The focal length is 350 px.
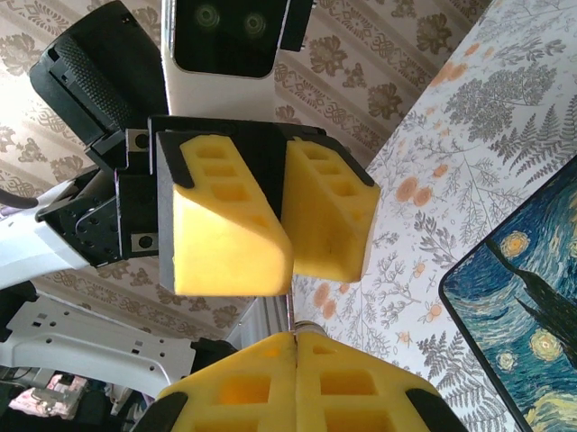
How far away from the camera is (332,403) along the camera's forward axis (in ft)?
0.194

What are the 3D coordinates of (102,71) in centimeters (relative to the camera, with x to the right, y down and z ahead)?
(-10.0, -7.6, 18.5)

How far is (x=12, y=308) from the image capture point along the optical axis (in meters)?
0.367

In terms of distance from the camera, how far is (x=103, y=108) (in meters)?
0.194

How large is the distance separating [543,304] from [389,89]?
1.813 ft

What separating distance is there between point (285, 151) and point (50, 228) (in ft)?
0.638

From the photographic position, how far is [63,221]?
0.239m

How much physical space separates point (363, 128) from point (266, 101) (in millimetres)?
554

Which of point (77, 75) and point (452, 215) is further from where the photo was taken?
point (452, 215)

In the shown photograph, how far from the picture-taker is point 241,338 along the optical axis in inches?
28.28

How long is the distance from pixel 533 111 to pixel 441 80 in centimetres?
21.8

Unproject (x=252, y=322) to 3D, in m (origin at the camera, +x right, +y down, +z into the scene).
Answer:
(-0.077, 0.216, 0.710)

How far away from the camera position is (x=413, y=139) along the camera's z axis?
0.540 metres

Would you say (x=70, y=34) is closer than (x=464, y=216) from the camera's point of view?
Yes

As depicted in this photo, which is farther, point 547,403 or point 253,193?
point 547,403

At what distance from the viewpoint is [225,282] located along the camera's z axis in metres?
0.097

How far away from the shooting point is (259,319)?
689 millimetres
